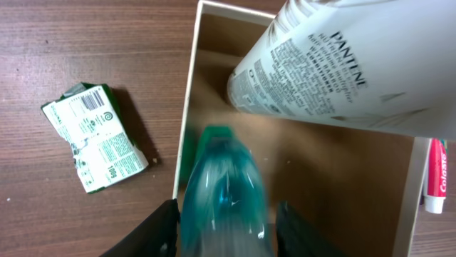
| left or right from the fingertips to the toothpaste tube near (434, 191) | right |
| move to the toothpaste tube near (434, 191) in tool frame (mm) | 256 right; 122 down; 150 forward |
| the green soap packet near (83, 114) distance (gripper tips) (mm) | 166 |
